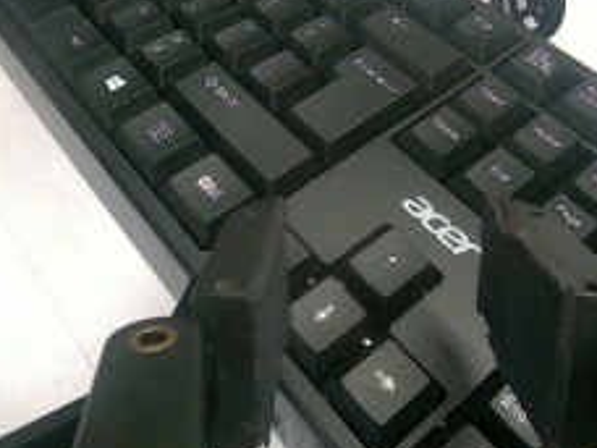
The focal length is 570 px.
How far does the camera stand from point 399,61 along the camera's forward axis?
0.164 metres

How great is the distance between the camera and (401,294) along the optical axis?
12.5 cm

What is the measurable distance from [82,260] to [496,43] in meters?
0.132

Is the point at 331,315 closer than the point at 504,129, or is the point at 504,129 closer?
the point at 331,315

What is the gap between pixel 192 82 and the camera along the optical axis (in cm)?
16.1

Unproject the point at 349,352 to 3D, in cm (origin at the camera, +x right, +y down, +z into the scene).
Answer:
(1.1, 2.7, 12.1)

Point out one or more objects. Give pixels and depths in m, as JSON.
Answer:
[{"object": "keyboard", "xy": [305, 66], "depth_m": 0.162}]

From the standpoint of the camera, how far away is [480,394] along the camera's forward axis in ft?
0.375

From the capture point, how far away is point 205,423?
0.061 metres

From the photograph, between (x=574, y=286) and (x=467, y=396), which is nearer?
(x=574, y=286)

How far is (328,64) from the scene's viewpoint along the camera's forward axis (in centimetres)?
16.5

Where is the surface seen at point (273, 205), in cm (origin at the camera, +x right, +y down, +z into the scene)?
(-0.4, -0.3, 9.7)

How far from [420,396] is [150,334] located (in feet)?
0.206

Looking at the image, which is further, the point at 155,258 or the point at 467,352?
the point at 155,258

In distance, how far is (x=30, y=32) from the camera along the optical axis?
0.180 meters

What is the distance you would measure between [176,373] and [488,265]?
2.08 inches

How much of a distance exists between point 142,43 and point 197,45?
1.6 centimetres

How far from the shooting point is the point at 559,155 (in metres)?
0.141
